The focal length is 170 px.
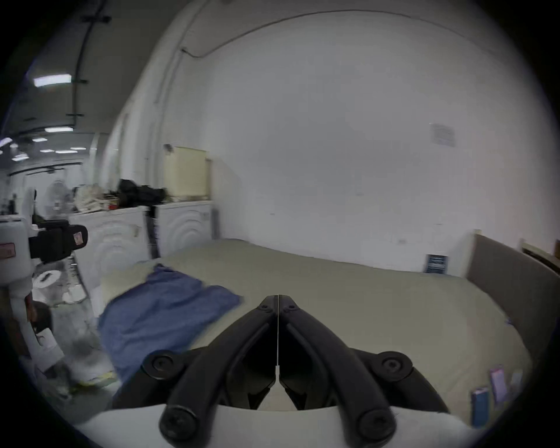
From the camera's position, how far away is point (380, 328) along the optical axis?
43.1cm

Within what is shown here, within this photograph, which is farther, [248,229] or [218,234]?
[218,234]

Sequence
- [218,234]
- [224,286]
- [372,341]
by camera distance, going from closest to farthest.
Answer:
[372,341] < [224,286] < [218,234]

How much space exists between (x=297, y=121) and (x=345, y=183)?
592mm

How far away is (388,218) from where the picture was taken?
3.102 ft

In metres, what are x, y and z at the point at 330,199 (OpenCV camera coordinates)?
(0.345, -0.175, 1.104)

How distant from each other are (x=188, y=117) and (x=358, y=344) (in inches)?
101.22

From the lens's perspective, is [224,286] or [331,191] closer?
[224,286]

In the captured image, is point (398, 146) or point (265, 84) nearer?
point (398, 146)

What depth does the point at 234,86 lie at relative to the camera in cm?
127.9

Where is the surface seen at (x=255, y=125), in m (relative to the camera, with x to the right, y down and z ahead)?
(-0.208, -0.854, 1.258)

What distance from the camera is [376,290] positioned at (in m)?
0.687

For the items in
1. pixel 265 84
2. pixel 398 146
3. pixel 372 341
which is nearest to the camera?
pixel 372 341

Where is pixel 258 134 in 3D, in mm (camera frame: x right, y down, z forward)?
(-179, -763, 1262)

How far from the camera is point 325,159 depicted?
107.4 centimetres

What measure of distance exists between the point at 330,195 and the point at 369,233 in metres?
0.377

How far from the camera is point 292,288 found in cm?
72.1

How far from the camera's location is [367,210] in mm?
1003

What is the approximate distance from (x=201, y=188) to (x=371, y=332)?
1.635 m

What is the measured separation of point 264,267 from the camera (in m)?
0.926

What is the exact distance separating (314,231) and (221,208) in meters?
0.934

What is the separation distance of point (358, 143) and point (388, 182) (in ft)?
1.094

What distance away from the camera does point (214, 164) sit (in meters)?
1.527
